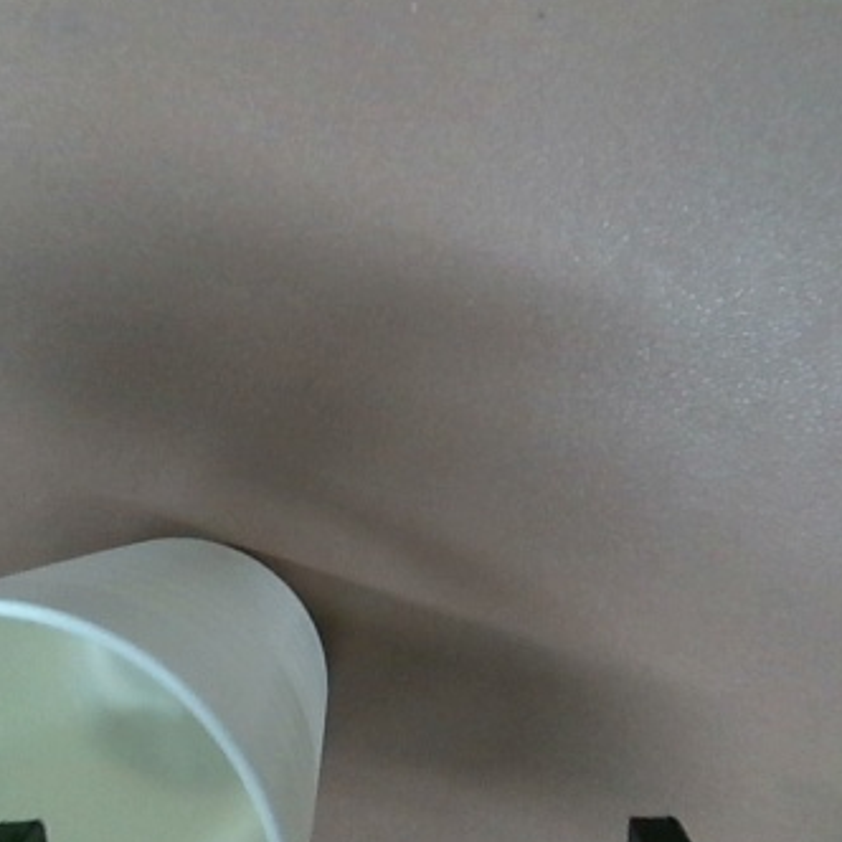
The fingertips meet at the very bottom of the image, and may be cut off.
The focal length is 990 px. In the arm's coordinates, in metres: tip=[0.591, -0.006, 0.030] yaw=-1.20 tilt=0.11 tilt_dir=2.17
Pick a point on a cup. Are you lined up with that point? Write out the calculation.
Cup: pixel (128, 698)
Going straight down, the gripper lands at: (336, 830)
Gap right in the image ≈ -0.049 m
Gap up in the image ≈ 0.010 m
Image right, in the arm's axes = (cos(yaw), sin(yaw)) = (cos(-1.20), sin(-1.20)) = (0.362, -0.932)
Image up, in the arm's axes = (-sin(yaw), cos(yaw)) = (0.932, 0.362)
Move = gap right × image right + gap up × image up = -0.049 × (0.362, -0.932) + 0.010 × (0.932, 0.362) = (-0.008, 0.049) m
Target = tip + move = (0.591, -0.006) + (-0.008, 0.049) = (0.583, 0.043) m
Distance to move = √((-0.008)² + 0.049²) = 0.050 m
Lined up (within 0.02 m)? 0.050 ≥ 0.02, so no
